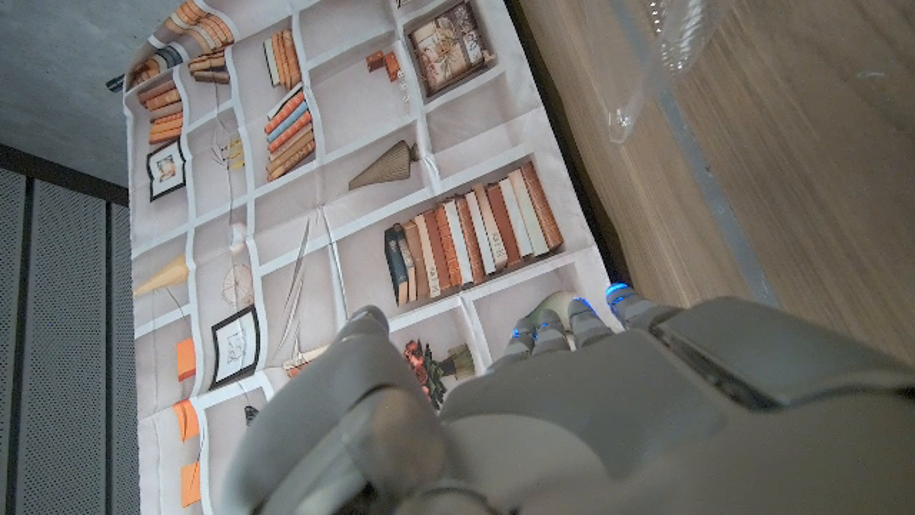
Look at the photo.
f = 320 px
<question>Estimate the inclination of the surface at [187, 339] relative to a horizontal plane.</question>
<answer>About 90 degrees.</answer>
